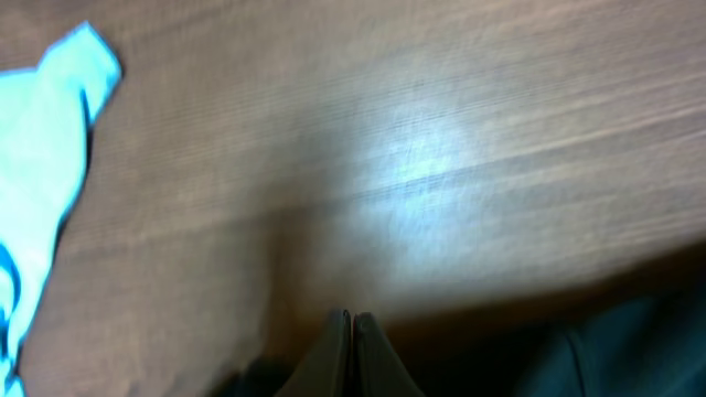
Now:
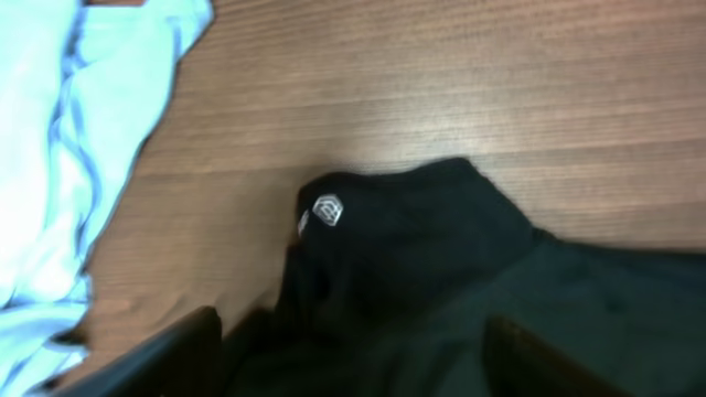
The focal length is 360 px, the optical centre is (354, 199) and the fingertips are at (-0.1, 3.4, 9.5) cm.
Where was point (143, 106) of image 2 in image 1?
[57, 181]
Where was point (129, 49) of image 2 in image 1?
[31, 120]
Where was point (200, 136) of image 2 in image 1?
[128, 200]
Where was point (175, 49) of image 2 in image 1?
[85, 112]
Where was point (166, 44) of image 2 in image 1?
[72, 109]
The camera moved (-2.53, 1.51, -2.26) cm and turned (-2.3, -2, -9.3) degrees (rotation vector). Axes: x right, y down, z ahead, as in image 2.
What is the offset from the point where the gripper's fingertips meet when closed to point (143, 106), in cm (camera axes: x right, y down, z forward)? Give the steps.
In image 1: (57, 181)
Lens distortion: small
With the camera's turn undone = (57, 181) rotated by (2.3, 2, 9.3) degrees = (84, 121)
Parallax in x = 84 - 143 = -59 px
Pixels from centre = 84 - 354 = -270 px
Depth = (focal length * move right - pixels from centre * move ahead) / parallax = (360 * (-2.53) - (-270) * (-2.26)) / (-59) = (-910.8 - 610.2) / (-59) = -1521 / (-59) = 25.8 cm
Right of the camera ≈ -15.3 cm
Down from the camera ≈ -6.8 cm
Offset = (right, down, depth) - fingertips = (-15.3, -6.8, 25.8) - (-0.1, 3.4, 9.5) = (-15.2, -10.2, 16.3) cm
Between the fingers? no
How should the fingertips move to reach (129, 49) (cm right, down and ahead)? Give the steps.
In image 1: (31, 120)
Lens distortion: small
With the camera's turn undone = (31, 120) rotated by (2.3, 2, 9.3) degrees = (67, 58)
Parallax in x = 67 - 129 = -62 px
Pixels from centre = 67 - 354 = -287 px
Depth = (focal length * move right - pixels from centre * move ahead) / parallax = (360 * (-2.53) - (-287) * (-2.26)) / (-62) = (-910.8 - 648.62) / (-62) = -1559.42 / (-62) = 25.2 cm
Right of the camera ≈ -16.0 cm
Down from the camera ≈ -10.7 cm
Offset = (right, down, depth) - fingertips = (-16.0, -10.7, 25.2) - (-0.1, 3.4, 9.5) = (-15.9, -14.1, 15.7) cm
Between the fingers? no
